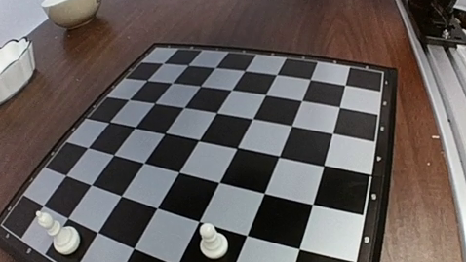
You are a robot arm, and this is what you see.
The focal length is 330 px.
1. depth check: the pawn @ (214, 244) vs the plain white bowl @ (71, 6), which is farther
plain white bowl
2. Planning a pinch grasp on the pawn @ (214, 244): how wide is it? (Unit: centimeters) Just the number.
1.5
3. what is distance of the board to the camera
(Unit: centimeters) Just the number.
23.5
